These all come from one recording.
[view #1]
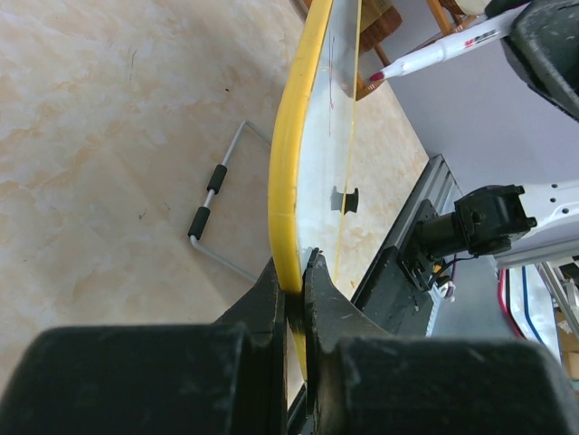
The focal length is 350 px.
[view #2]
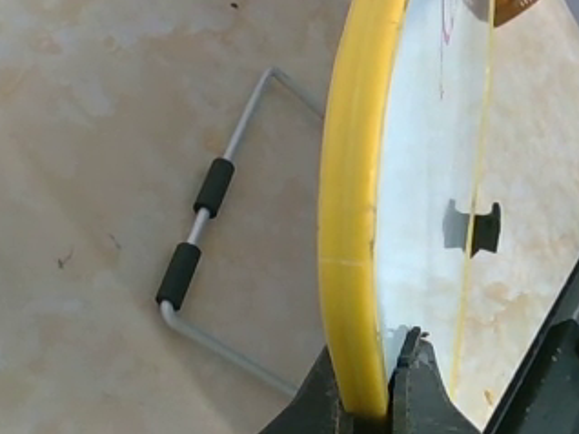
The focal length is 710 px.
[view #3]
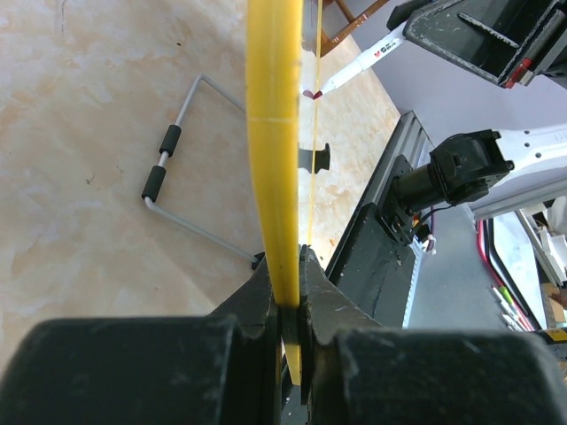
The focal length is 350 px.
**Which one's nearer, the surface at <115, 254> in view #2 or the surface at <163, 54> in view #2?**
The surface at <115, 254> in view #2

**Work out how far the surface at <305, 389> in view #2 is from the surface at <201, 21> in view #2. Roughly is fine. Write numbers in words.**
Twenty-seven centimetres

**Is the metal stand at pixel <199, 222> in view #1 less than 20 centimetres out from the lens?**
No

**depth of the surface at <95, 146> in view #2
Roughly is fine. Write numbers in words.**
Twenty-nine centimetres

